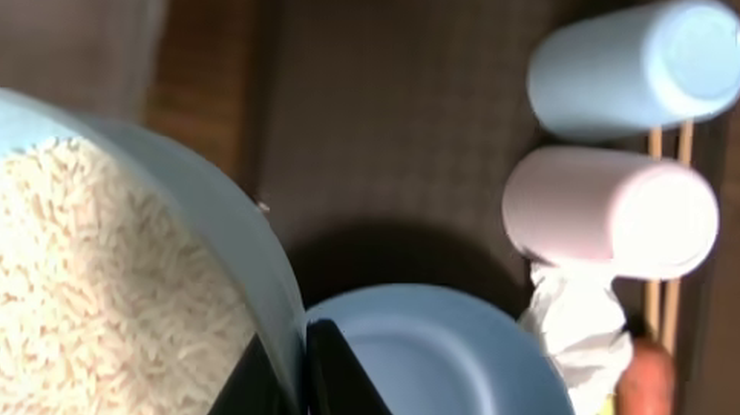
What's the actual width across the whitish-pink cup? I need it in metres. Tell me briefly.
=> Close to 0.060 m.
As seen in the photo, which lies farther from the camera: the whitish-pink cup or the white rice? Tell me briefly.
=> The farther one is the whitish-pink cup.
